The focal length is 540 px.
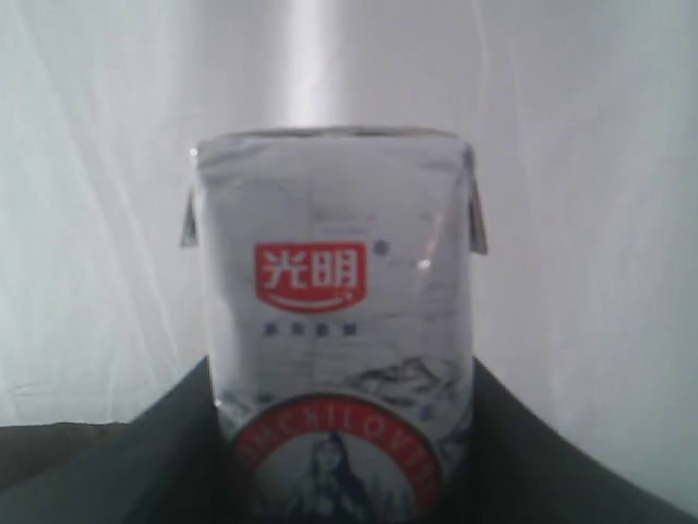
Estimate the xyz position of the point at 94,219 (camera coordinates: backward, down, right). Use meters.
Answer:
(-0.611, -0.022, -0.286)

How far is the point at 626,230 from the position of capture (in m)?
0.463

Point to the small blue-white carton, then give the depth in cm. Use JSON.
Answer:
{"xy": [334, 318], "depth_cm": 7.6}

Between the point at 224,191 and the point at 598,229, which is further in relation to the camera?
the point at 598,229

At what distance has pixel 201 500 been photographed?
83mm

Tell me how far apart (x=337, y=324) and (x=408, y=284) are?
0.46 inches

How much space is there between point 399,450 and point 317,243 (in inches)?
1.28

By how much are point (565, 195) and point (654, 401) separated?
0.713 feet

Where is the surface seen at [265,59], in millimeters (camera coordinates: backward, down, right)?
(-493, -164, -75)

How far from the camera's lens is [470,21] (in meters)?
0.429

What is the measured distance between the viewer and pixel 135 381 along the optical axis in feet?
2.210

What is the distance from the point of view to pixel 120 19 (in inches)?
20.55

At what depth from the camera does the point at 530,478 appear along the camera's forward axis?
2.80 inches

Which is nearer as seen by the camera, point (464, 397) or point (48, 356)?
point (464, 397)

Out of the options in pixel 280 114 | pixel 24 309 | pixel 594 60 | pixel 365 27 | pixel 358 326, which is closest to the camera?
pixel 358 326

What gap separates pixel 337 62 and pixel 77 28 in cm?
27.3

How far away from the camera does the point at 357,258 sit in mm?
76

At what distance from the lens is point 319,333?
3.01 inches
